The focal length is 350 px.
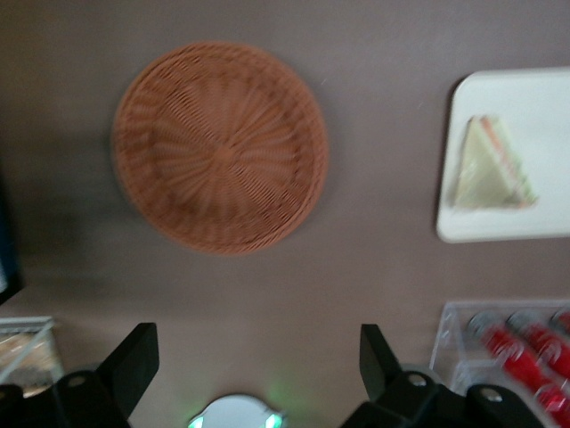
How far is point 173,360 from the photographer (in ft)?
2.213

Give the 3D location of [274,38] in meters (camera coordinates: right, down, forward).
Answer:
(-0.017, -0.248, 0.474)

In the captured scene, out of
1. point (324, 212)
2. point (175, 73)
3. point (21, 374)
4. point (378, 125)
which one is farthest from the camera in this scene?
point (21, 374)

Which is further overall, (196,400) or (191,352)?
(196,400)

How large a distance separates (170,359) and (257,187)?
1.299 ft

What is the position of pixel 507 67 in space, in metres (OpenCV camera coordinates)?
(0.320, -0.220, 0.500)

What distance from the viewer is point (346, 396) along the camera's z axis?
0.726 m

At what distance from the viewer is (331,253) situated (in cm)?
60.1

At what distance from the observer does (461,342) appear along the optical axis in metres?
0.671

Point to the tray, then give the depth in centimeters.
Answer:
[535,227], 59.3 centimeters

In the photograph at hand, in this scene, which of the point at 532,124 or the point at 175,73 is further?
the point at 532,124

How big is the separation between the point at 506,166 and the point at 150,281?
626 millimetres

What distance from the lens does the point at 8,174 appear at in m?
0.528

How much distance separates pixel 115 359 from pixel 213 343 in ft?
1.916

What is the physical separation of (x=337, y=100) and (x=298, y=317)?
390mm

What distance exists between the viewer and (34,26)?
0.459m

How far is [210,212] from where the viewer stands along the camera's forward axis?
549mm

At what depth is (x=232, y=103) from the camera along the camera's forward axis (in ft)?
1.615
